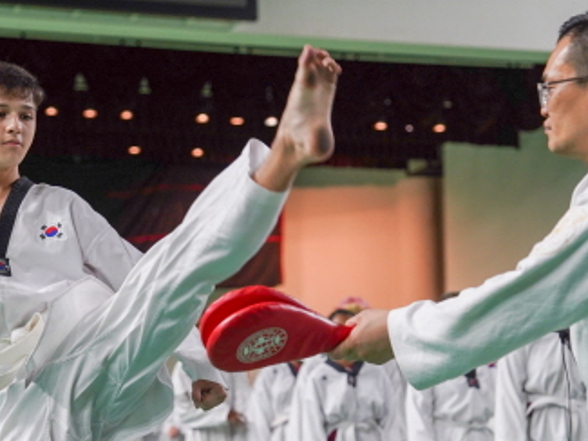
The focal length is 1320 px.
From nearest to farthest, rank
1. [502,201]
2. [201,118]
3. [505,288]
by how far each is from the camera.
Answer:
1. [505,288]
2. [201,118]
3. [502,201]

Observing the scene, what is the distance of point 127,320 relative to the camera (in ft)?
10.4

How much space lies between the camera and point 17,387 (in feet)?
10.9

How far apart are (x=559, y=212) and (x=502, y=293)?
34.8ft

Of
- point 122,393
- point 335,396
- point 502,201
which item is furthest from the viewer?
point 502,201

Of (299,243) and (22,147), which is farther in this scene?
(299,243)

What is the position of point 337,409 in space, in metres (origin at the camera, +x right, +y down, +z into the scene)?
(0.24, 1.06, 7.37)

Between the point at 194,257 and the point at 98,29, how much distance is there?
567 cm

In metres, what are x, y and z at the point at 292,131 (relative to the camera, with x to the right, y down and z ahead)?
(0.00, -0.17, 2.57)

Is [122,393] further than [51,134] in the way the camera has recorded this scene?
No

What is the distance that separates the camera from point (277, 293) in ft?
8.31

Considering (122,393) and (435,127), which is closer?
(122,393)

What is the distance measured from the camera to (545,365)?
6.33 m

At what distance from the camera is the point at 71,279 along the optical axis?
11.5ft

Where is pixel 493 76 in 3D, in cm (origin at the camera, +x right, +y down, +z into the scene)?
(170, -123, 1138)

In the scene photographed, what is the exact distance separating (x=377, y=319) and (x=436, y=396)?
500 cm

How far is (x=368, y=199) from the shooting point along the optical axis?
16206mm

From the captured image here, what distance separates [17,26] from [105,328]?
17.2 feet

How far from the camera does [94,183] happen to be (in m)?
12.9

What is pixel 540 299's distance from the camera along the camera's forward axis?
2.32 meters

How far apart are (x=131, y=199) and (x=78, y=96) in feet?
7.77

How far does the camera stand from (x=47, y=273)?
3.50 meters

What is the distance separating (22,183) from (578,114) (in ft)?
5.60
